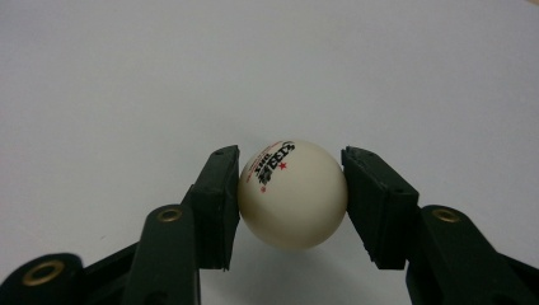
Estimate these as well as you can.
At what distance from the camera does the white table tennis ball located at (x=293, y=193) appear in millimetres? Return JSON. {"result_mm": 81}
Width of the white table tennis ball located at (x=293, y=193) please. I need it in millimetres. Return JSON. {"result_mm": 35}
